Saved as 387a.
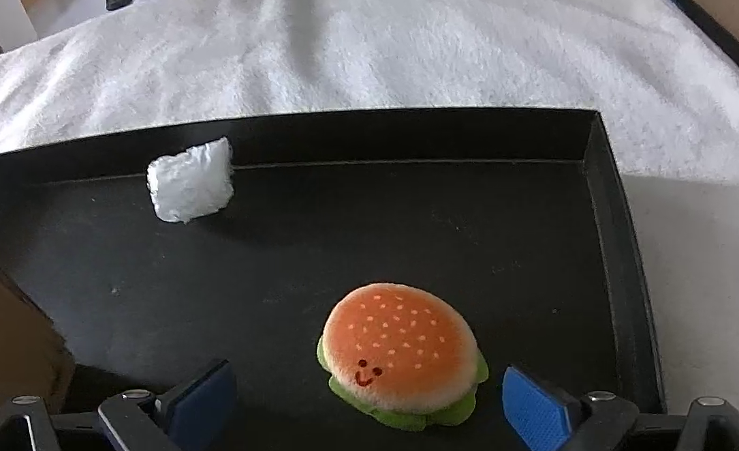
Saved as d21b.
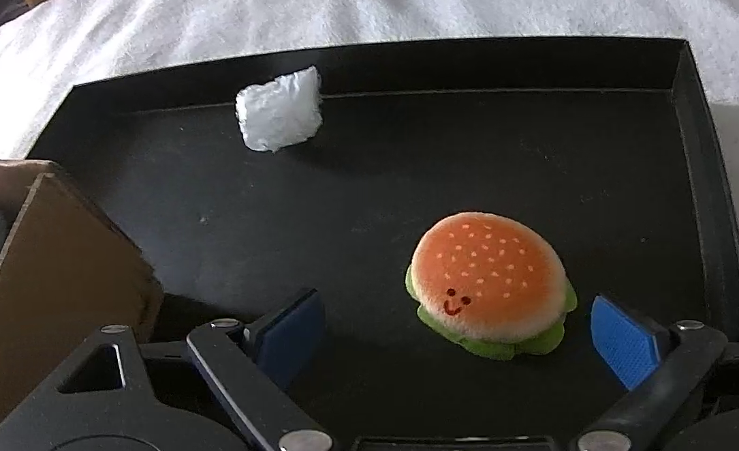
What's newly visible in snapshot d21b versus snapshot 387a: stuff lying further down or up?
down
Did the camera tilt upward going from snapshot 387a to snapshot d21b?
no
